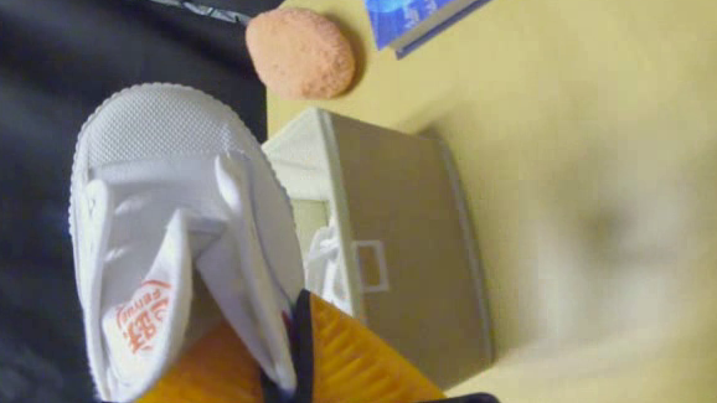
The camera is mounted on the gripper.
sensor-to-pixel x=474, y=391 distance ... 341 mm
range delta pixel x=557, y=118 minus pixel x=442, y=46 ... -95 mm
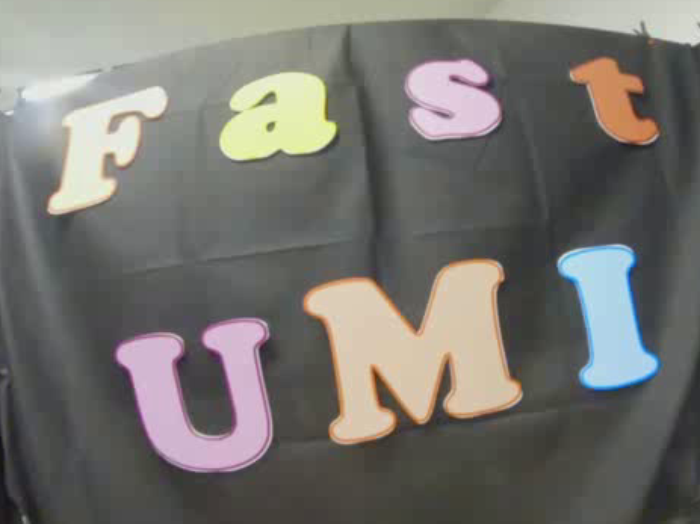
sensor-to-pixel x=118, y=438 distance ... 861 mm
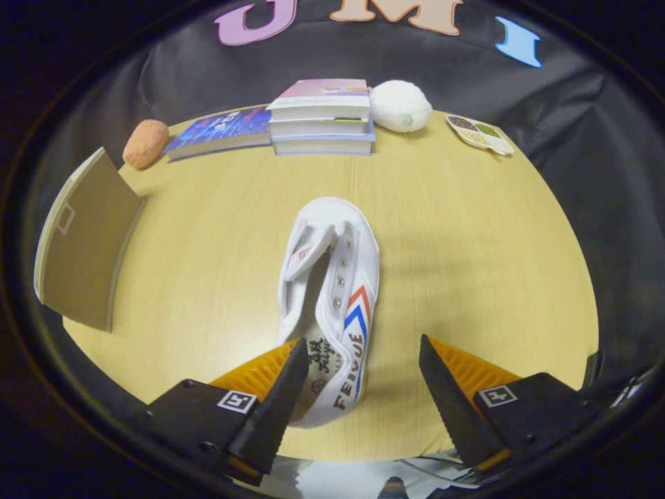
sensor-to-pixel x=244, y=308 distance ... 228 mm
